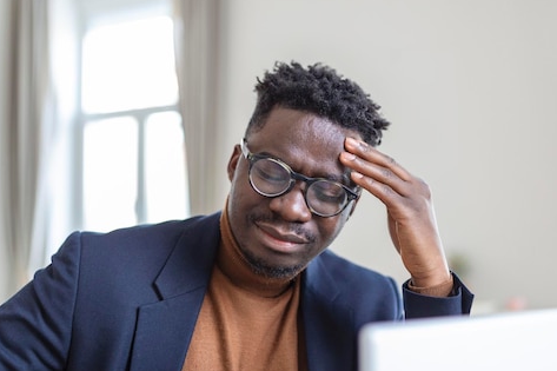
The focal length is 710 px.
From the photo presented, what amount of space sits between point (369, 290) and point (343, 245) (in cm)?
297

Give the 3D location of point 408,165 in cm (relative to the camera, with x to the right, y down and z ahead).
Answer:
(78, -12, 429)

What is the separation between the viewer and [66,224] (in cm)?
579

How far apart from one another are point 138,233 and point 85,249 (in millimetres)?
124

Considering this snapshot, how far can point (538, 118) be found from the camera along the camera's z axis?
3.93 m

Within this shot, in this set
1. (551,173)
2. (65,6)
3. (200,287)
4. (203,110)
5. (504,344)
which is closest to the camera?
(504,344)

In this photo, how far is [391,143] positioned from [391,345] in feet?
12.7

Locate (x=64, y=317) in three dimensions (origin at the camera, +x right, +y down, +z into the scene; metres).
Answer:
(-0.37, 0.23, 1.24)

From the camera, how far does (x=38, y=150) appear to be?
563 cm

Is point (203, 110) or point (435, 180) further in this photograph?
point (203, 110)

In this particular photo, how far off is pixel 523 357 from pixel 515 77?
12.0 feet

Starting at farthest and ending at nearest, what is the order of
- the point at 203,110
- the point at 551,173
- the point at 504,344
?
1. the point at 203,110
2. the point at 551,173
3. the point at 504,344

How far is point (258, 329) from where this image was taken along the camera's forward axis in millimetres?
1386

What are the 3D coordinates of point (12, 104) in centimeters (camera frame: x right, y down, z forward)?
(-212, -65, 580)

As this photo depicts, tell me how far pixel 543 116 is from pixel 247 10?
2.15m

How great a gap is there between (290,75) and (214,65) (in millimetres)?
3651

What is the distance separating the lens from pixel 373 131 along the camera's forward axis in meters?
1.42

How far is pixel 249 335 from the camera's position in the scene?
4.51 feet

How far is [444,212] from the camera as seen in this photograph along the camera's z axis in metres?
4.12

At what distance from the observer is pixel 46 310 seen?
1.23 m

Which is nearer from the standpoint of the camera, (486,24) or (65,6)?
(486,24)

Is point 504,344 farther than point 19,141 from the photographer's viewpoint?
No

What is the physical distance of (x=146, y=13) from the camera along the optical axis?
5599mm
